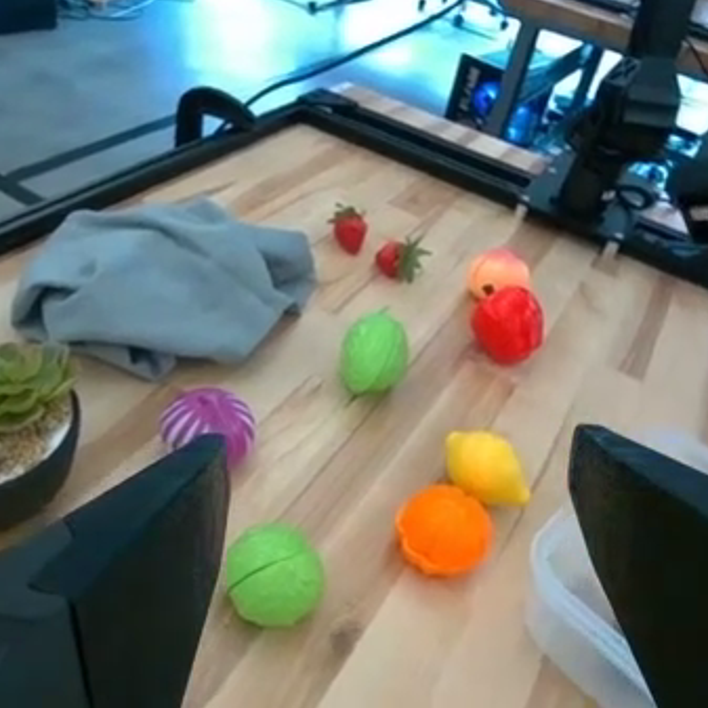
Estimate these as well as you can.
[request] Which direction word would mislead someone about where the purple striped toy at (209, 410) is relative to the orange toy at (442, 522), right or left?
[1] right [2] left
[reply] 1
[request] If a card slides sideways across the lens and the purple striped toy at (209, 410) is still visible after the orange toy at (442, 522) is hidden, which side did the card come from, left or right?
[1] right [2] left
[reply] 1
